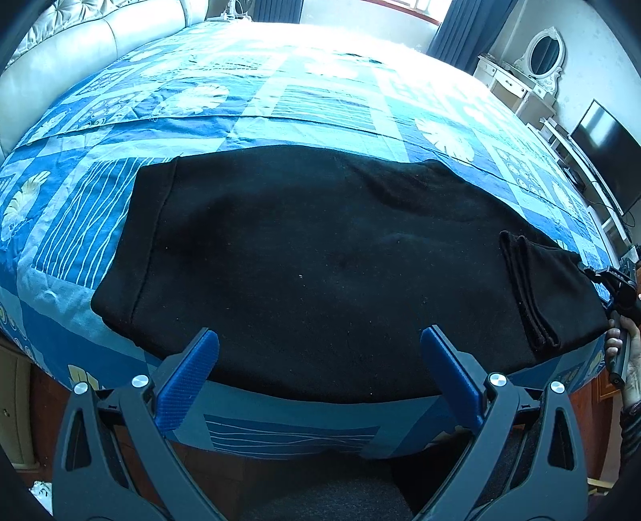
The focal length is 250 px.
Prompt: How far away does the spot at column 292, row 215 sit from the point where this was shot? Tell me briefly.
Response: The estimated depth of the spot at column 292, row 215 from the camera is 0.164m.

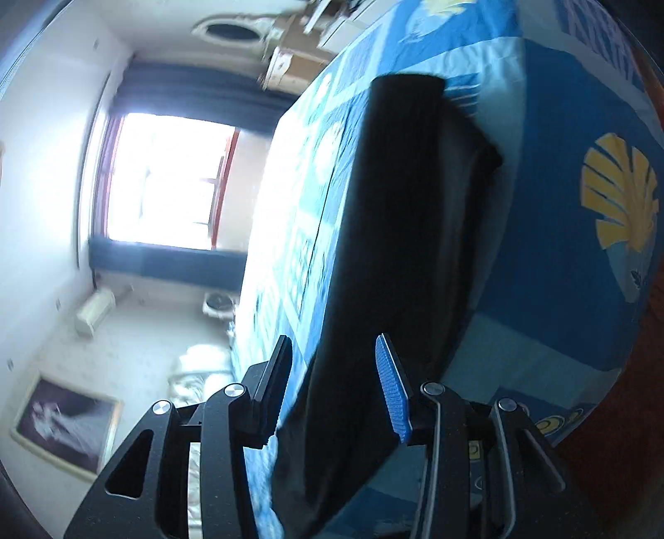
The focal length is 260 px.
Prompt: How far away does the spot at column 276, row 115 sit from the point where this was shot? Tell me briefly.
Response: The estimated depth of the spot at column 276, row 115 from the camera is 2.504m.

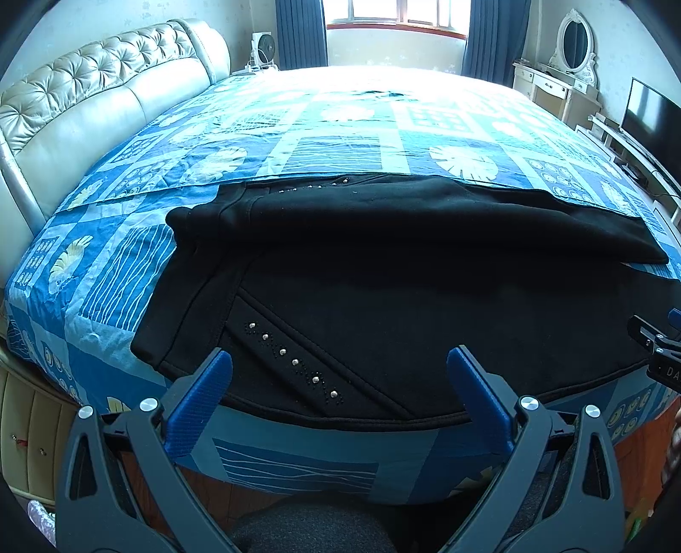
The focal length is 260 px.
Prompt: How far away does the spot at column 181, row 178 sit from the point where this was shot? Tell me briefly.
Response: The estimated depth of the spot at column 181, row 178 from the camera is 0.377m.

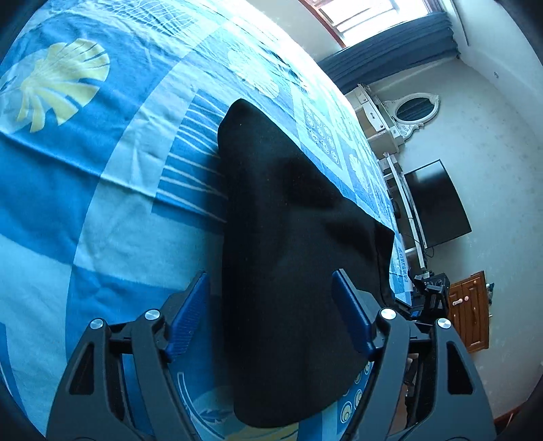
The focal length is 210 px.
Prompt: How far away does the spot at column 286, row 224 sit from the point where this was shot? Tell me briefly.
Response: The estimated depth of the spot at column 286, row 224 from the camera is 0.159m.

